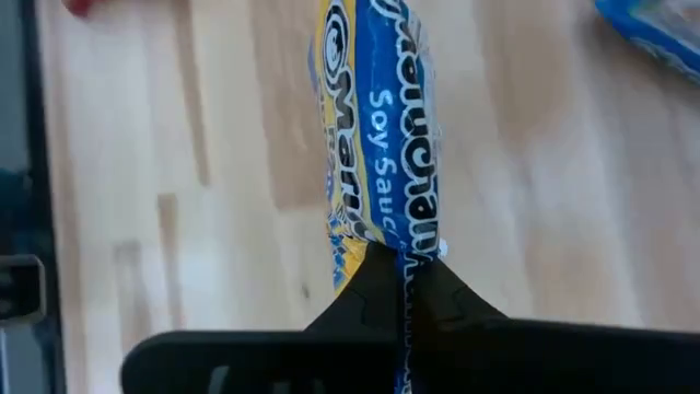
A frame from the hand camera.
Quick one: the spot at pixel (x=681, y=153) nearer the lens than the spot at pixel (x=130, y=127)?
yes

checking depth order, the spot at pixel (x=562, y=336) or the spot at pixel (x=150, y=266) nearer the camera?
spot at pixel (x=562, y=336)

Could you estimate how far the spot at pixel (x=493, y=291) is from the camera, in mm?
182

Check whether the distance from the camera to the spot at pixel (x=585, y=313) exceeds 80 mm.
yes

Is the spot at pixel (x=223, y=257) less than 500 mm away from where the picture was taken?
yes

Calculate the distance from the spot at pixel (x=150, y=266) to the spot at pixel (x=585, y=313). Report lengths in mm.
260

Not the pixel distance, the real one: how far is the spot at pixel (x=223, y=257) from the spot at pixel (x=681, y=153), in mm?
250

